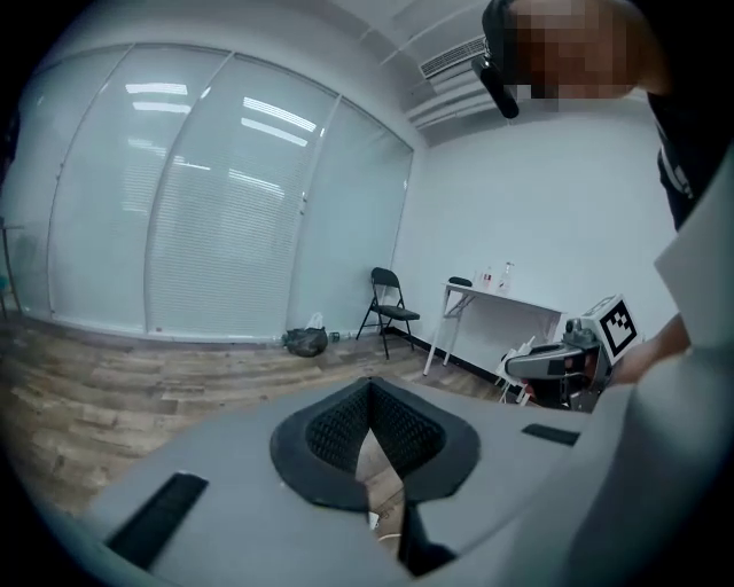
real distance the white table at column 525, row 302 to the dark bag at column 306, row 341 ... 1.46 m
d(the spot at column 468, row 284, the spot at column 282, row 298) ... 1.45 m
the spot at column 216, row 229 depth from viewpoint ... 0.94 m
the white table at column 525, row 302 depth from viewpoint ... 0.74 m
point-to-point distance the spot at column 392, row 266–the spot at column 218, row 267 ... 1.70 m
which nearer the spot at column 411, row 264 or the spot at column 468, row 284 ... the spot at column 468, row 284
viewer distance to the dark bag at column 306, row 341 ... 1.27 m
the spot at column 484, row 282 z-depth ... 1.40 m
